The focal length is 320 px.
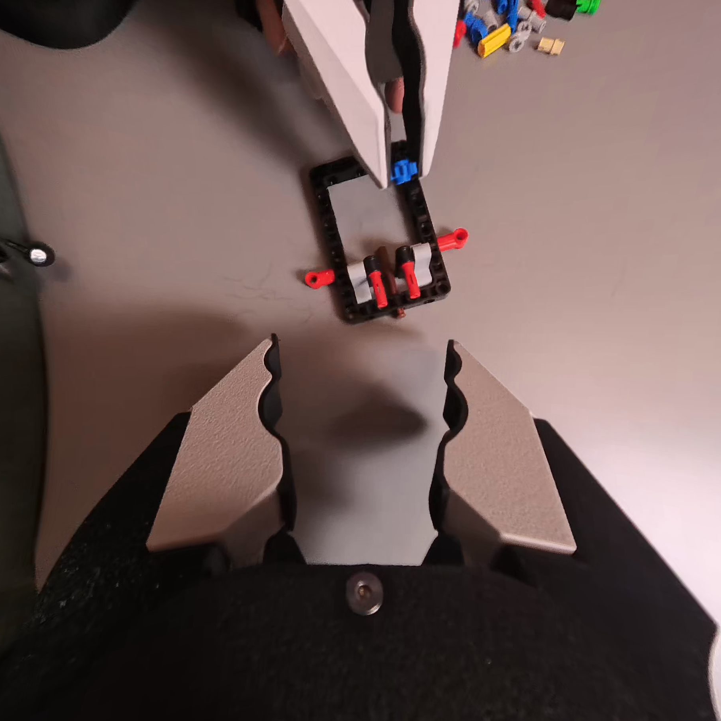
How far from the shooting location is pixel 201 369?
182 millimetres

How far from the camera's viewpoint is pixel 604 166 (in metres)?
0.168

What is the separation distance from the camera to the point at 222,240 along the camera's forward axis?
0.620ft

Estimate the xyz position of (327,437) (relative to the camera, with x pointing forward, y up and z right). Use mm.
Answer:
(170, -41, -17)

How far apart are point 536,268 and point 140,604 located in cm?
19.3

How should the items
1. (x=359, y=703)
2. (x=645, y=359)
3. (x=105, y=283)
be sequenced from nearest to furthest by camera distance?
(x=359, y=703) → (x=645, y=359) → (x=105, y=283)

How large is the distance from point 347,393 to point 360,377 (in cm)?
1.1

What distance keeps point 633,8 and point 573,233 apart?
0.129m

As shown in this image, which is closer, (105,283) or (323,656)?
(323,656)

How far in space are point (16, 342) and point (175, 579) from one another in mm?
196

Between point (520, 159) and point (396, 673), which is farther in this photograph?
point (520, 159)

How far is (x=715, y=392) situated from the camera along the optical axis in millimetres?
151

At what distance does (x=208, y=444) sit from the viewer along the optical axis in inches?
3.15

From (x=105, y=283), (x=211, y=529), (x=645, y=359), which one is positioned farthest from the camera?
(x=105, y=283)

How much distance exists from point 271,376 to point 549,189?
6.84 inches

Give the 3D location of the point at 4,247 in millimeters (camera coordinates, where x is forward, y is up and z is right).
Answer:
(176, 60, -190)

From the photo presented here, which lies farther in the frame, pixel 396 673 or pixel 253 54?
pixel 253 54

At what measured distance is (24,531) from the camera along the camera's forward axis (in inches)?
6.85

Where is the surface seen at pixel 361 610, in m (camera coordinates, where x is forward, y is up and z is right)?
(0.048, -0.039, 0.000)

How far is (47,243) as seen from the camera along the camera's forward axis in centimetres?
20.1

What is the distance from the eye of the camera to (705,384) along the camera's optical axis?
15.1 centimetres

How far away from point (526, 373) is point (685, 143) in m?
0.144

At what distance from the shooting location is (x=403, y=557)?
159mm
